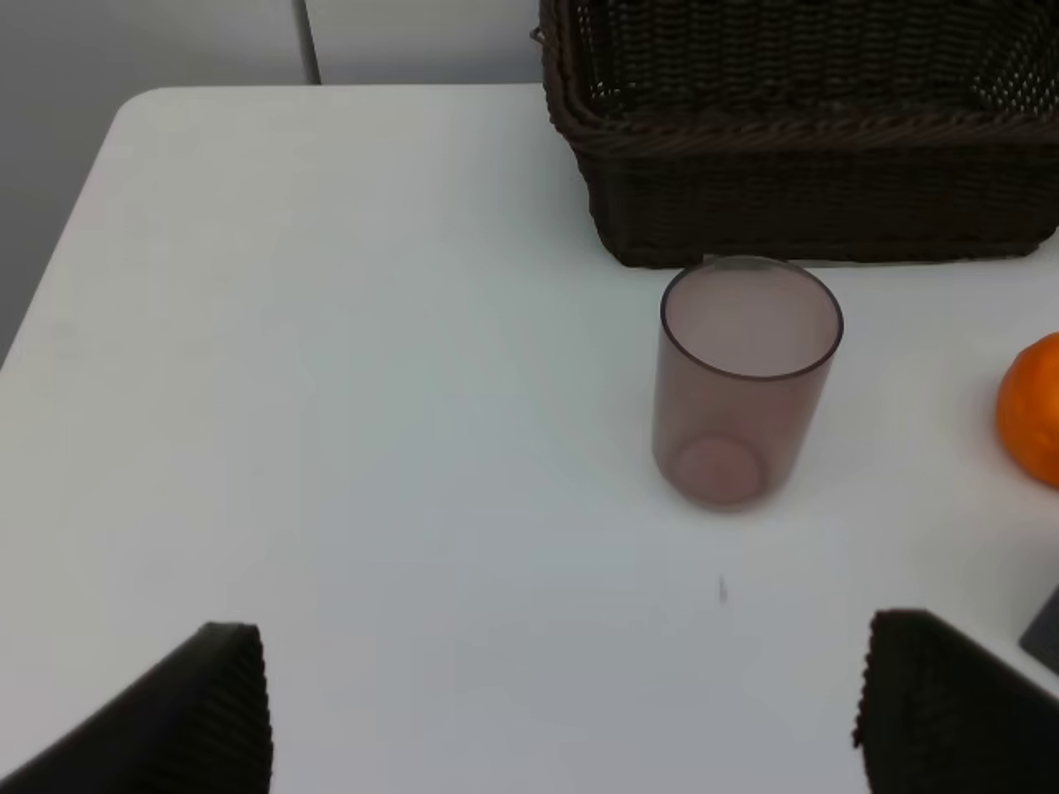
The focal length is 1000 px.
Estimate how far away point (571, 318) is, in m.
0.514
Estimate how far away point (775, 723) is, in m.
0.376
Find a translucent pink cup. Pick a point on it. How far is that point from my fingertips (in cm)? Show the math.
Where the fingertips would meet: at (566, 647), depth ≈ 12.4 cm
Translucent pink cup: at (752, 326), depth ≈ 40.7 cm
Forward = object depth − fingertip depth = 40.7 − 12.4 = 28.3 cm
Right of the fingertips ≈ 8.3 cm
Down from the fingertips ≈ -6.1 cm
Total distance = √(forward² + right² + down²) = √(28.3² + 8.3² + (-6.1)²) = 30.1 cm
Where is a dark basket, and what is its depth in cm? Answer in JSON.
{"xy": [862, 131], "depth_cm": 45.2}
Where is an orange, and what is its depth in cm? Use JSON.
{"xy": [1028, 401], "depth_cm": 43.4}
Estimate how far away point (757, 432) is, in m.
0.388
